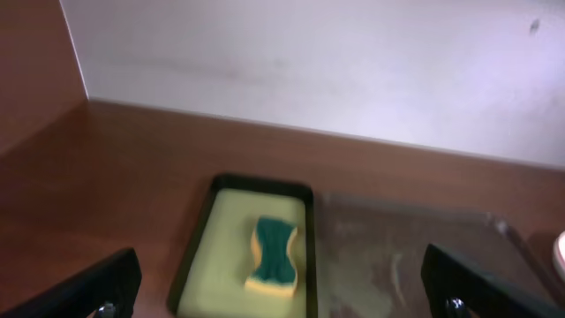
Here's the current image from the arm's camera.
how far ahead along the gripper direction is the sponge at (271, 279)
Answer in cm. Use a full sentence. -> Only counting the approach direction, the sponge at (271, 279) is forward of the fingertip plane by 21.2cm.
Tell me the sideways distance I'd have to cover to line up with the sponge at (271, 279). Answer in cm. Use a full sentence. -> The left/right gap between the gripper fingers and the sponge at (271, 279) measures 1.6cm left.
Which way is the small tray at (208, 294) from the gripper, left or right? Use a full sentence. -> Compared with the jaws, the small tray at (208, 294) is off to the left.
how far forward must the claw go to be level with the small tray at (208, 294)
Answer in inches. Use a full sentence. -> To be level with the small tray at (208, 294), the gripper must still advance 7.9in.
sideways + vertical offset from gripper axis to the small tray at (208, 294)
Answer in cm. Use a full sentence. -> The alignment correction needed for the small tray at (208, 294) in the gripper frame is 10.2cm left and 26.7cm down.
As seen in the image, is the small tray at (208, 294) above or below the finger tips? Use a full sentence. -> In the image, the small tray at (208, 294) is below the finger tips.
